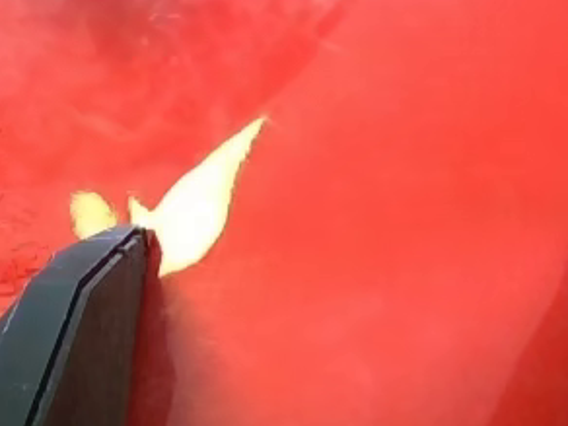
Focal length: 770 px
Give me the range from the camera to the surface at (438, 242). roughly 4.9 inches
how far is the surface at (181, 125) from the surface at (395, 358) in real life roughly 2.1 inches
Give me the range from the camera to the surface at (71, 205). roughly 5.0 inches
Tell me how far into the scene the surface at (181, 125) sits, measured from the camera. roughly 5.2 inches
what is distance between the surface at (438, 242) and the surface at (304, 351) roughly 1.1 inches
Find the distance between the surface at (421, 158) and the surface at (71, 205). roughly 2.3 inches
Camera distance of the surface at (537, 335)? roughly 4.7 inches
Depth estimate for the surface at (395, 358), please. roughly 4.7 inches
